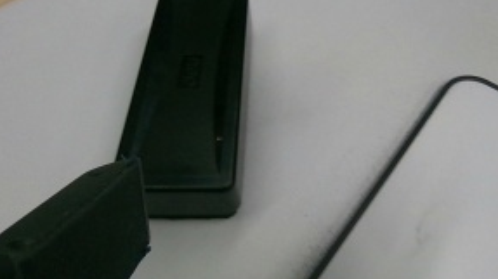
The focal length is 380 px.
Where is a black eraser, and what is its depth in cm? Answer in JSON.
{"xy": [183, 130], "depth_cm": 16.1}
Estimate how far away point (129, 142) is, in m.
0.158
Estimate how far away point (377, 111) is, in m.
0.206
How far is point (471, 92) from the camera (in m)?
0.210
